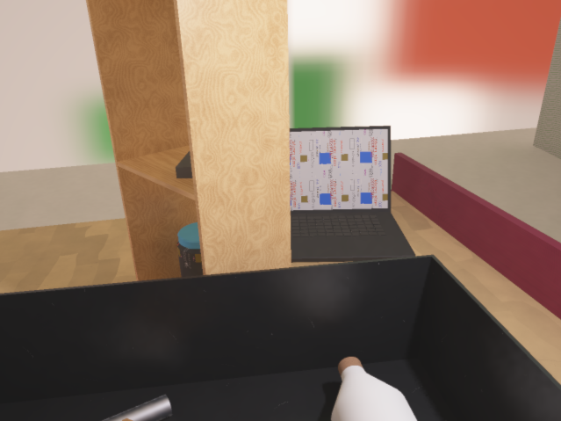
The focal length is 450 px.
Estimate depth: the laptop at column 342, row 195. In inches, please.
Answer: Roughly 44.1 inches.
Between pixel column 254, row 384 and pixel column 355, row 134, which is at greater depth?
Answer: Pixel column 355, row 134.
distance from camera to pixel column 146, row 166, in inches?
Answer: Roughly 25.6 inches.
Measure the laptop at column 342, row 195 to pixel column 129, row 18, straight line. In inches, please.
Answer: Roughly 25.7 inches.
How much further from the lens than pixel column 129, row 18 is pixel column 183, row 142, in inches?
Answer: Roughly 4.5 inches.
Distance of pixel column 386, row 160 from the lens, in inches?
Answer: Roughly 43.9 inches.
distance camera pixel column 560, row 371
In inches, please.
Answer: Roughly 24.6 inches.
